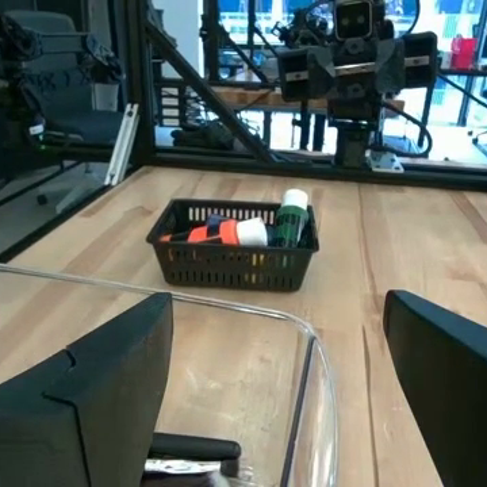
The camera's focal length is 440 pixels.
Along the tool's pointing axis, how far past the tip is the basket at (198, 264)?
About 279 millimeters, forward only.
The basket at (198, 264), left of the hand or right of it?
Left for the basket at (198, 264).
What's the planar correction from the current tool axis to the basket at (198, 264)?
Move 57 millimeters to the left and 106 millimeters down.
